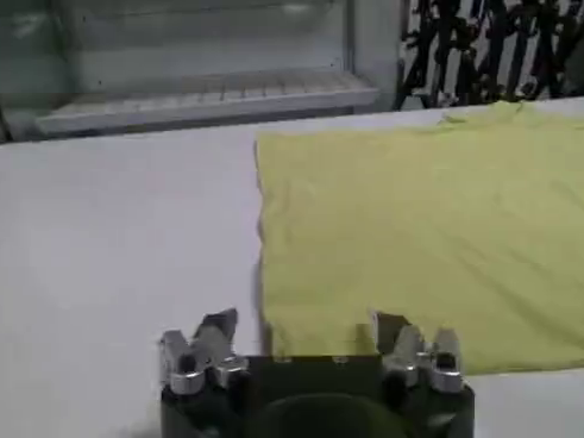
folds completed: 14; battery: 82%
Checking: how far is the spot @ column 458, row 213 from the surface at column 143, row 86?
Estimated: 118.1 centimetres.
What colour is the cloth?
Yellow
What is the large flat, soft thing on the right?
A piece of fabric
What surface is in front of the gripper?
It is a plain white tabletop.
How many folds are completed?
14 folds
Where along the depth axis is the spot @ column 458, row 213, counting from the camera?
It's 34.2 centimetres away.
What's the range from the camera to the surface at column 290, row 29?
The surface at column 290, row 29 sits about 131.0 centimetres away.
